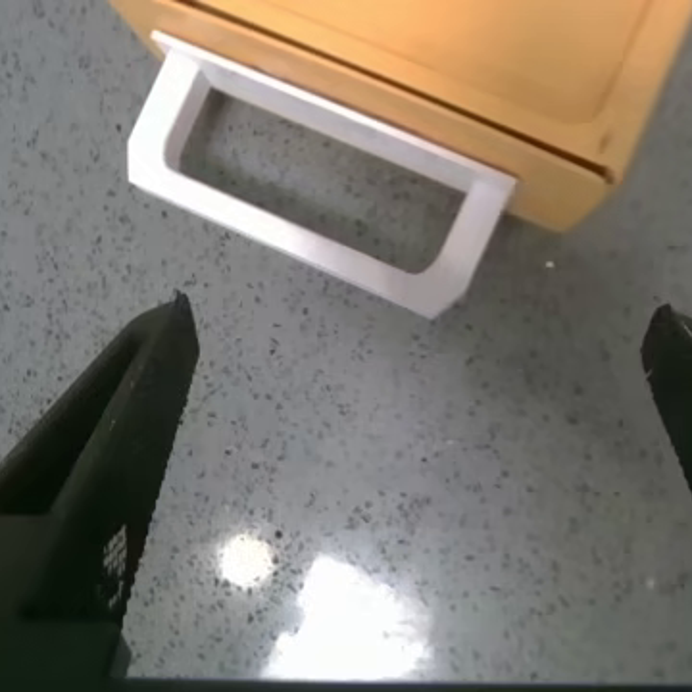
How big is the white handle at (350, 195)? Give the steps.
True size: about 14.5 cm
Endpoints: (142, 106), (481, 252)
Apparent size = sqrt((481 - 142)^2 + (252 - 106)^2) = 369 px
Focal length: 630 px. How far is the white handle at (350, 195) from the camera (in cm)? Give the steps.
Distance from the camera = focal length * true size / apparent size = 630 * 14.5 / 369 = 24.8 cm
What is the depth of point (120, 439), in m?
0.09
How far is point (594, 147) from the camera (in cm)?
19.5
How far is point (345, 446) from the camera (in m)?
0.27
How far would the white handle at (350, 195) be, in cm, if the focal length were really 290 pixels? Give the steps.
Distance from the camera = focal length * true size / apparent size = 290 * 14.5 / 369 = 11.4 cm
